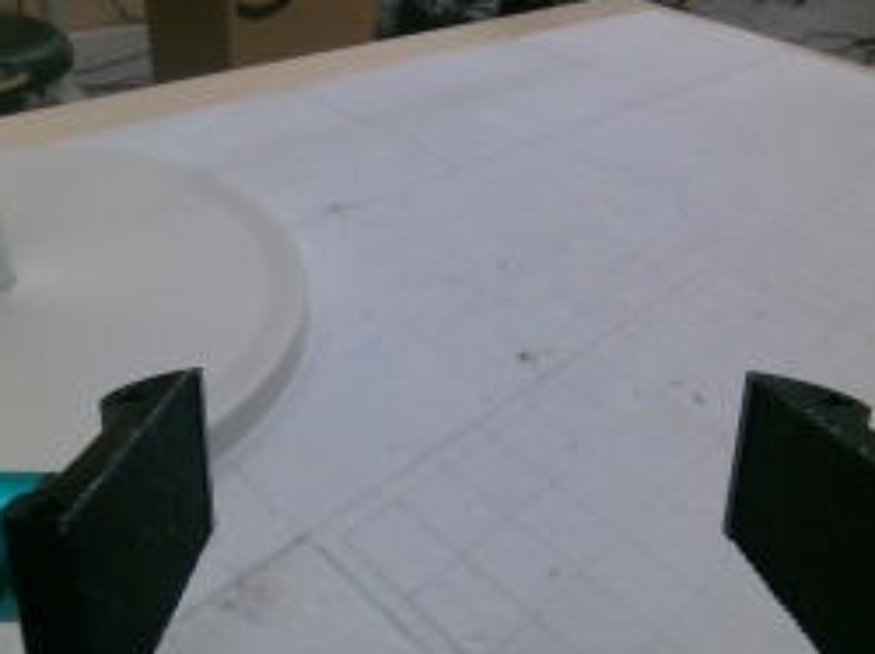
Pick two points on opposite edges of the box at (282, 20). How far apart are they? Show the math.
Real size ≈ 60.3 cm
Endpoints: (148, 20), (372, 20)
Size in the image = 372 - 148 = 224 px
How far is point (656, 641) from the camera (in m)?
0.183
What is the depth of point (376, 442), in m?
0.227
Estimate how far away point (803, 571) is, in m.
0.090
